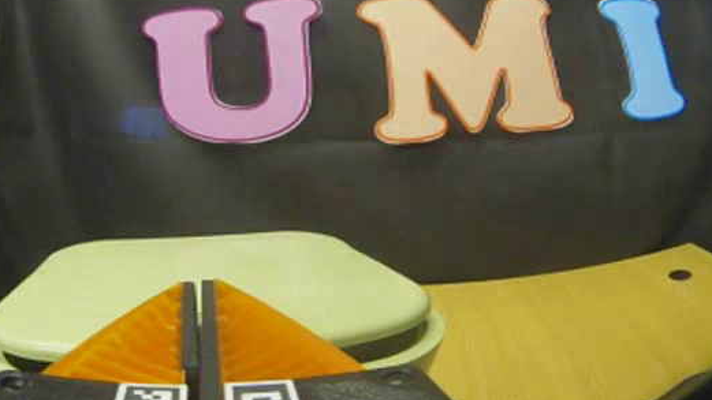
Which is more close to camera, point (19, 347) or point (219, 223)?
Point (19, 347)

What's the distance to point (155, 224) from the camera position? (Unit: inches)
About 29.4 in

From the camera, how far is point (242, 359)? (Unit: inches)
About 4.0 in

